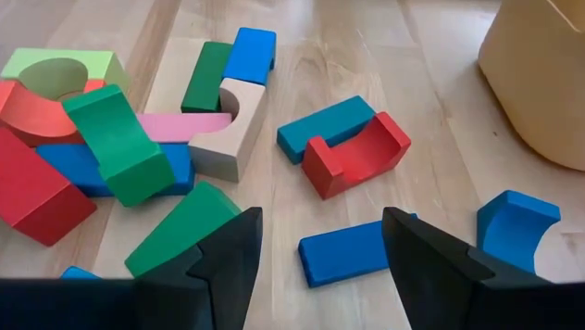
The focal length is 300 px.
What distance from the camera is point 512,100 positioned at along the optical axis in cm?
23.4

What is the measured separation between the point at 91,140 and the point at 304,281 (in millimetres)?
137

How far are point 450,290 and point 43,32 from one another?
13.45 inches

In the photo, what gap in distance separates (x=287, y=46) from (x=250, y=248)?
230mm

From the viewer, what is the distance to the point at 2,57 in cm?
23.5

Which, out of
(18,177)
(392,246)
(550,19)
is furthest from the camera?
(550,19)

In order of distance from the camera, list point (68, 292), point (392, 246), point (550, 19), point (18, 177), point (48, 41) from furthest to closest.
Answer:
point (48, 41)
point (550, 19)
point (18, 177)
point (392, 246)
point (68, 292)

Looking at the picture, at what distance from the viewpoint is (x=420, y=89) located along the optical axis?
0.259 m

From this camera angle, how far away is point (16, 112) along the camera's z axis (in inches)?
7.06

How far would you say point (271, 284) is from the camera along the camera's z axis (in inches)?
6.28

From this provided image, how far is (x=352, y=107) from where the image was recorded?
0.219 metres

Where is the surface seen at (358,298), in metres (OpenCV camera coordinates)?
(0.035, 0.071, 0.159)

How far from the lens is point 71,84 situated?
21.1cm

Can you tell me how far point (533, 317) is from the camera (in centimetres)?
4.6

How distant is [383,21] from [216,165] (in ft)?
0.810

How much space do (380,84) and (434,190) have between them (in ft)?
0.342

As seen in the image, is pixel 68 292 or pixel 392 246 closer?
pixel 68 292

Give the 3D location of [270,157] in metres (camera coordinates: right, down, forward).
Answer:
(-0.015, -0.005, 0.205)

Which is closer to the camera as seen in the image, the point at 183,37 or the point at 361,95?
the point at 361,95

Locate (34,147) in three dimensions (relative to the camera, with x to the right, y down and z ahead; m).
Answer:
(-0.163, -0.011, 0.189)

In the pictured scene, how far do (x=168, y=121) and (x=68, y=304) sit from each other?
0.173 meters

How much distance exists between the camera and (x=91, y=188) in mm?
169
